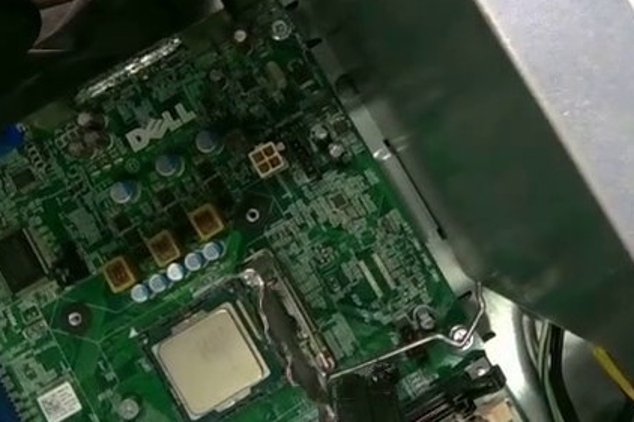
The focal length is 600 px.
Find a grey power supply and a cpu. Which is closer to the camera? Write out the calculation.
Grey power supply: at (601, 86), depth ≈ 8.3 cm
Cpu: at (208, 359), depth ≈ 21.1 cm
Compare the depths: 8.3 < 21.1
Closer: grey power supply
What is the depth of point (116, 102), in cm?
22.5
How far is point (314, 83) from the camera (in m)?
0.226
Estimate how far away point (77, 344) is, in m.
0.217
